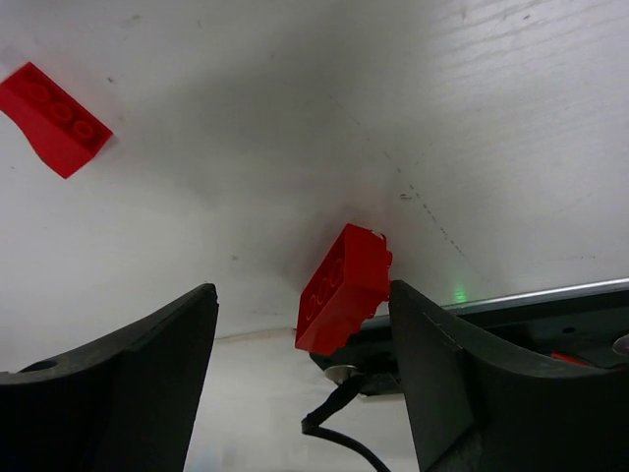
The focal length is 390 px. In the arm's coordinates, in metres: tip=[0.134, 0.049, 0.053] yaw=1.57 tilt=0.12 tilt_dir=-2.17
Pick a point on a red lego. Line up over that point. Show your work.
Red lego: at (64, 133)
Going straight down, the gripper lands at: (311, 227)
Error right in the picture ≈ -0.080 m
Error up in the picture ≈ 0.055 m
Picture right, in the arm's axes = (cos(yaw), sin(yaw)) = (cos(1.57), sin(1.57)) = (0.001, 1.000)
Picture up, in the arm's axes = (-sin(yaw), cos(yaw)) = (-1.000, 0.001)
Move = error right * picture right + error up * picture up = -0.080 * (0.001, 1.000) + 0.055 * (-1.000, 0.001) = (-0.055, -0.080) m
Goal = tip + move = (0.134, 0.049) + (-0.055, -0.080) = (0.079, -0.031) m
Length of the move = sqrt((-0.055)^2 + (-0.080)^2) = 0.097 m
Lined up to begin with (within 0.02 m)? 0.097 >= 0.02, so no
